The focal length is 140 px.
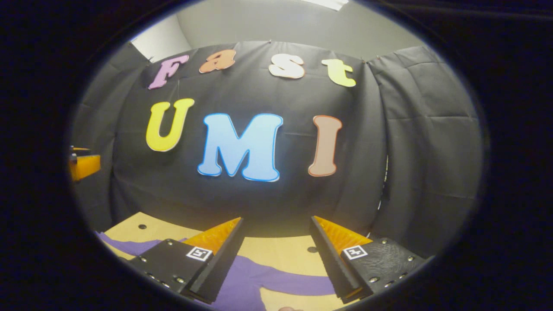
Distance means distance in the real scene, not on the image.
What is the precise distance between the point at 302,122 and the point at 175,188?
2.403ft

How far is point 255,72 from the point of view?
24.66 inches

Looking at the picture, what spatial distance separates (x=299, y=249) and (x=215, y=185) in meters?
0.493

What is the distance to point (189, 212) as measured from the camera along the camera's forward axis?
22.11 inches

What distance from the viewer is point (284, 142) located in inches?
24.02

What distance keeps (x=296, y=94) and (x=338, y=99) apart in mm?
242

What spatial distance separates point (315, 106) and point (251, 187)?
533 millimetres

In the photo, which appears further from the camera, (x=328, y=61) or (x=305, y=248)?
(x=328, y=61)

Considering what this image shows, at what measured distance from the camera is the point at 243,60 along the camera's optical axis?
0.631 metres

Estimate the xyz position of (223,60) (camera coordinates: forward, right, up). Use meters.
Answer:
(0.626, -0.346, 0.712)

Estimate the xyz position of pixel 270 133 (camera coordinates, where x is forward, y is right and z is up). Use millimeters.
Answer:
(588, -31, 124)

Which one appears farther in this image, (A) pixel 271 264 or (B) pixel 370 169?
(B) pixel 370 169

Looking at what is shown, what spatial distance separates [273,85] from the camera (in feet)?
2.045

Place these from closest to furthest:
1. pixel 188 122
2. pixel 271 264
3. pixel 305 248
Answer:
pixel 271 264, pixel 305 248, pixel 188 122

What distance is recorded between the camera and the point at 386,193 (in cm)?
58.8

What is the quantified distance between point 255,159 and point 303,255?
0.507m

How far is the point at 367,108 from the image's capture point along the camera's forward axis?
2.118 ft

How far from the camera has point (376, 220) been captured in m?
0.597

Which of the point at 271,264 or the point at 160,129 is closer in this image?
the point at 271,264

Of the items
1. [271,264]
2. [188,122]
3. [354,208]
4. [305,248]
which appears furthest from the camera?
[354,208]

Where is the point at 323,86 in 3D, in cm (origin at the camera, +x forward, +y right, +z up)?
(64.5, 25.4, 45.4)

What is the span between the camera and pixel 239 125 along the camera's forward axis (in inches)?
23.23

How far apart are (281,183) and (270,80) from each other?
600mm
